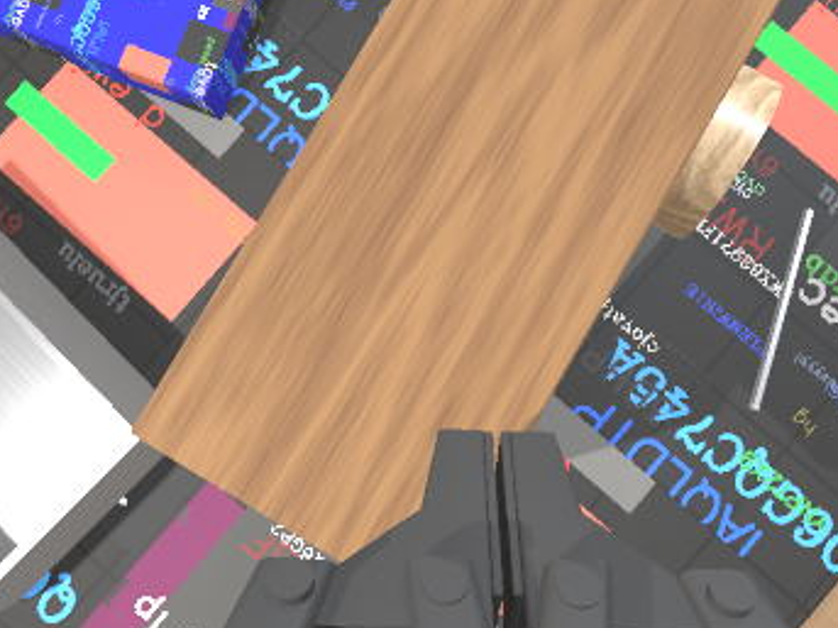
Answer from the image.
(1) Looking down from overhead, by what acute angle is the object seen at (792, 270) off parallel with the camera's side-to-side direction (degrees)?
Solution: 73
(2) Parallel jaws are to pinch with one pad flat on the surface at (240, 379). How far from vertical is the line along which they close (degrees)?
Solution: 0
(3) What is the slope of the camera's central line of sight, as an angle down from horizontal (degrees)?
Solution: 85
